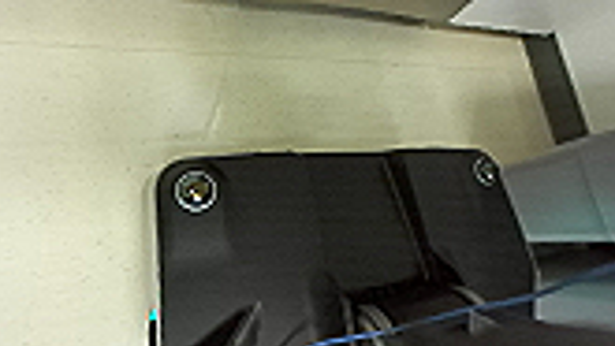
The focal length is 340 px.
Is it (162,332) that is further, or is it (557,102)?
(557,102)

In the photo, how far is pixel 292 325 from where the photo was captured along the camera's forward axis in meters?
0.447

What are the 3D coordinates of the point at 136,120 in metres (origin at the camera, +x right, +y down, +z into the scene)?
(-0.372, -0.114, 0.738)

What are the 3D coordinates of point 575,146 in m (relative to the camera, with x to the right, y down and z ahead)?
(0.601, -0.059, 0.755)

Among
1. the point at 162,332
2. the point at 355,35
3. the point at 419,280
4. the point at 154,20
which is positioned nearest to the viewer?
the point at 162,332

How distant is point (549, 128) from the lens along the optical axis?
1247mm

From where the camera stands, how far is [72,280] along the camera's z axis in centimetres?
63.2

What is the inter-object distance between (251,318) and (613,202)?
0.810 meters

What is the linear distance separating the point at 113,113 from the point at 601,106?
1378 millimetres

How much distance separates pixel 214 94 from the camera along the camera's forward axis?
81.6cm

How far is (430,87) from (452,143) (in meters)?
0.194

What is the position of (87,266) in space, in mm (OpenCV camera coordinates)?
(-419, 178, 646)

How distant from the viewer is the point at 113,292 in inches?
25.46

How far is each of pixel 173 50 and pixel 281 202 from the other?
1.747 feet

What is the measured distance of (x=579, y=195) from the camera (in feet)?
2.382

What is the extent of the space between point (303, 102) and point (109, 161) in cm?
47.5

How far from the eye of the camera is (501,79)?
1.230 metres

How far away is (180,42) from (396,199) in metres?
0.625

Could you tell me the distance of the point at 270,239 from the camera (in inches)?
18.96

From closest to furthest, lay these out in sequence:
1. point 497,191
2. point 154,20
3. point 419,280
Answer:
point 419,280
point 497,191
point 154,20

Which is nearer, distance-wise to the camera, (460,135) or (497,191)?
(497,191)

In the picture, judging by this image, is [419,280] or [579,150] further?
[579,150]

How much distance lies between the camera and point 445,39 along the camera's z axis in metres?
1.172
